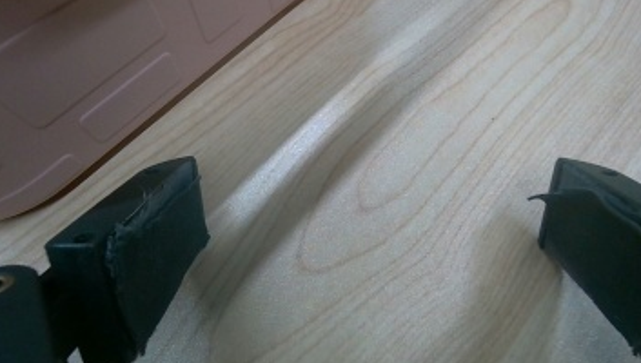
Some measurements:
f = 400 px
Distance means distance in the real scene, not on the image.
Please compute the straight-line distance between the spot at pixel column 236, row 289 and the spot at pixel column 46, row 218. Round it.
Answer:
roughly 5 cm
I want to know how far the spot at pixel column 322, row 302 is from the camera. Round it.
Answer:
roughly 9 cm
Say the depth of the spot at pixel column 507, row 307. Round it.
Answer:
roughly 9 cm
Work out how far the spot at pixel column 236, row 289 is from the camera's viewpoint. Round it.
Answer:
roughly 10 cm
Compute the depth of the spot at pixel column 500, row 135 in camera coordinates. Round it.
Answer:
roughly 11 cm
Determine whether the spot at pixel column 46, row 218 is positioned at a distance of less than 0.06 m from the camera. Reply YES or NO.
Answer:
NO
